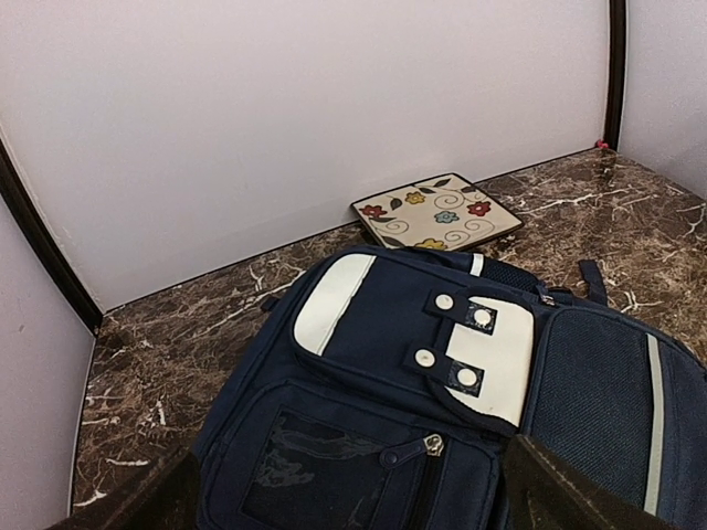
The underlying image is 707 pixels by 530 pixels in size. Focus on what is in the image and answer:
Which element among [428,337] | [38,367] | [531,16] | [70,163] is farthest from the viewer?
[531,16]

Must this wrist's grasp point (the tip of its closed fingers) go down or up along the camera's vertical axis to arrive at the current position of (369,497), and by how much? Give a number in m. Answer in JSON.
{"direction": "down", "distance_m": 0.084}

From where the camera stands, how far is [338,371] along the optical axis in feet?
0.842

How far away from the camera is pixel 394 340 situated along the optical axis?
0.274 meters

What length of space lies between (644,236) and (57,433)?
0.912 meters

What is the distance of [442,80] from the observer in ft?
1.900

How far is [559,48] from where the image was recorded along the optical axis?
1.962 ft

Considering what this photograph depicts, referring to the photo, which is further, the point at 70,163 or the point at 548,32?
the point at 548,32

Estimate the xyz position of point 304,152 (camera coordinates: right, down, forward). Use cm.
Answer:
(-6.3, -17.9, 58.1)

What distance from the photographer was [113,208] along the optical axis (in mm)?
521

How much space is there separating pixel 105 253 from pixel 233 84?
0.349m

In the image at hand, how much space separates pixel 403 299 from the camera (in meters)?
0.300

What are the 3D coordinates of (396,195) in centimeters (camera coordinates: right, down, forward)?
(9.1, -12.2, 65.1)

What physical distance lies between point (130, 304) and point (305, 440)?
0.488m

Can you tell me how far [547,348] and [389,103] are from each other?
0.469m

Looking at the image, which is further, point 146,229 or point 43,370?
point 146,229

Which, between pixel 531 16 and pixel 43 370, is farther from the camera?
pixel 531 16

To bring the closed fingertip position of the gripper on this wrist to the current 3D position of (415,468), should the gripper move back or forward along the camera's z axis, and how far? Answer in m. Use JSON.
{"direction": "forward", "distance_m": 0.115}

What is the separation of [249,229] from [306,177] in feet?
0.423

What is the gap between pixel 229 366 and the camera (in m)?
0.434

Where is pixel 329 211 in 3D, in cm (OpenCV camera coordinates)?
(-2.4, -9.4, 65.0)

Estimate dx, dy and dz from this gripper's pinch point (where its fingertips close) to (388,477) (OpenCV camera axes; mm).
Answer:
(24, 74, 112)

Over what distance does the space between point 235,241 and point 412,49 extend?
0.434 metres

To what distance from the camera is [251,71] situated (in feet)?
1.597

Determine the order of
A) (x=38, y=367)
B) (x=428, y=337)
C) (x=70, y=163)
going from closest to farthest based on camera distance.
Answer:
(x=428, y=337)
(x=38, y=367)
(x=70, y=163)

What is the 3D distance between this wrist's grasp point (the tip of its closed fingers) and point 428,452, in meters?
0.143

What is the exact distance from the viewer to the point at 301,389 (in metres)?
0.254
